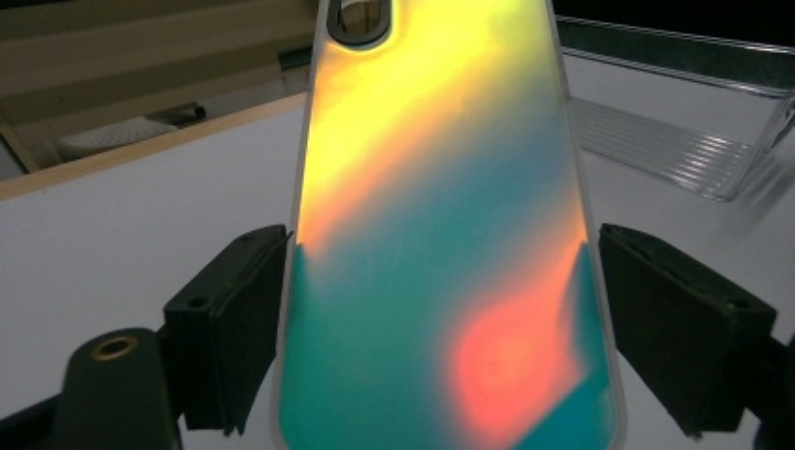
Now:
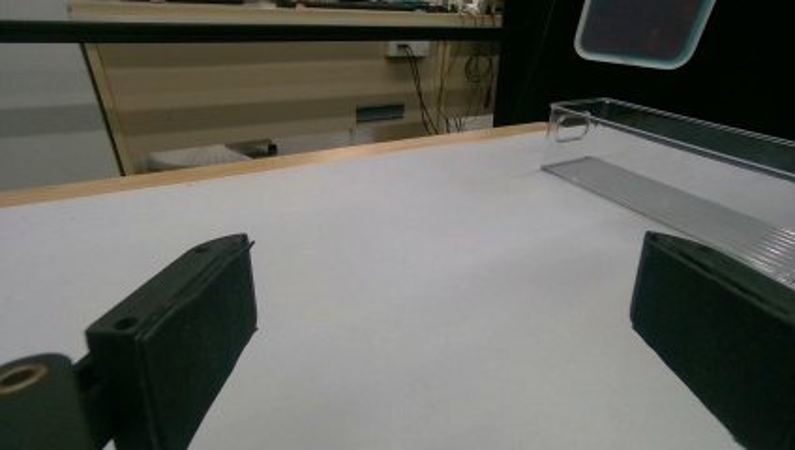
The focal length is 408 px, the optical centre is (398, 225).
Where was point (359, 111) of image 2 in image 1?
[282, 57]
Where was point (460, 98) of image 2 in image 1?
hidden
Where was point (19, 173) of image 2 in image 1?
out of view
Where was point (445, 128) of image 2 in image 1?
hidden
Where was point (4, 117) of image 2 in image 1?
out of view
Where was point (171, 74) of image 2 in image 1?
[49, 43]
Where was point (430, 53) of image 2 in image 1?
out of view
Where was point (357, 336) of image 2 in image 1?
hidden
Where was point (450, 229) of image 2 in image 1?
hidden
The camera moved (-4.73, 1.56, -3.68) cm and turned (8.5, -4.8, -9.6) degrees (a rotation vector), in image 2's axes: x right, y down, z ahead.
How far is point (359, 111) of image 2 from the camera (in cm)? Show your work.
Match in image 1: (282, 57)
Lens distortion: small
Without the rotation = (282, 57) rotated by (-8.5, 4.8, 9.6) degrees = (345, 113)
Disparity in x = 345 - 359 = -14 px
Pixels from centre = 345 - 398 = -53 px
Depth = (focal length * move right - pixels from centre * move ahead) / disparity = (408 * (-4.73) - (-53) * (-3.68)) / (-14) = (-1929.84 - 195.04) / (-14) = -2124.88 / (-14) = 151.8 cm
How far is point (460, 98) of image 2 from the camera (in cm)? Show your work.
Match in image 1: hidden, so can't triangulate
Depth by eye ~ 168.0 cm
